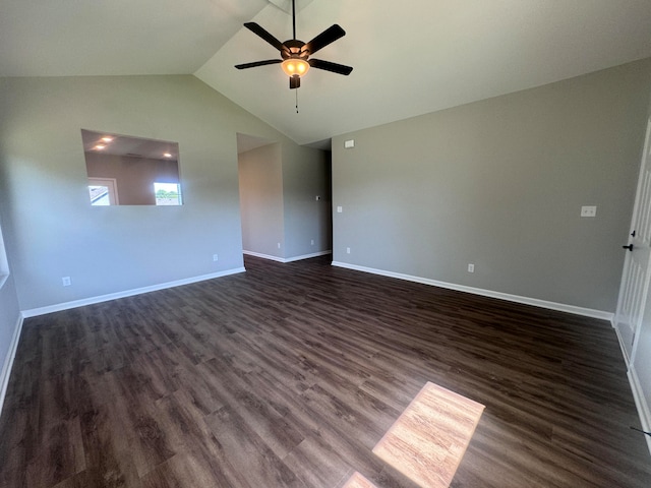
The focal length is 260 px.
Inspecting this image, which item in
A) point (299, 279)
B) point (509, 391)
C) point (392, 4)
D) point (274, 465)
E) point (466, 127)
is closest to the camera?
point (274, 465)

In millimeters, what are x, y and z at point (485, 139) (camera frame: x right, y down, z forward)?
(2122, -1381, 3432)

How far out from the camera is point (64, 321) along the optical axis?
3.00 metres

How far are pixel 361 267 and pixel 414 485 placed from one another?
13.0 ft

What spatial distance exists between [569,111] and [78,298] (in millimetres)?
6369

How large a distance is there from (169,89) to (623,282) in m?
6.21

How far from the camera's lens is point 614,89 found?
2.60 metres

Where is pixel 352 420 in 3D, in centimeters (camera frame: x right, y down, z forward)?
(16, 108, 158)

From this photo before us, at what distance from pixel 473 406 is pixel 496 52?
3336 millimetres

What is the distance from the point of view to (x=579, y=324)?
273 cm

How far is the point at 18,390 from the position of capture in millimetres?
1863

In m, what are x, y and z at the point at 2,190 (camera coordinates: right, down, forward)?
(-3.58, -0.59, 2.87)

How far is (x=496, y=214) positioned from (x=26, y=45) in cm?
531

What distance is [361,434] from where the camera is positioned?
1.48 m

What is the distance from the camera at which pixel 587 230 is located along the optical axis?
2.86 metres

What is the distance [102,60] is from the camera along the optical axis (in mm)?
2998

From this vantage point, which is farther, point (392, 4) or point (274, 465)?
point (392, 4)

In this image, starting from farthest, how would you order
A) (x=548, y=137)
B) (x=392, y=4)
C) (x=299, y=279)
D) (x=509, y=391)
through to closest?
(x=299, y=279) > (x=548, y=137) > (x=392, y=4) > (x=509, y=391)

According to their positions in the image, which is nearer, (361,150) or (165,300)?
(165,300)

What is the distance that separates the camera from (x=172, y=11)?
253cm

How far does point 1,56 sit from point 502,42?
477 cm

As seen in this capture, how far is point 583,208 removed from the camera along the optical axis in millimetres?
2867

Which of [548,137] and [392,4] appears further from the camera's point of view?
[548,137]
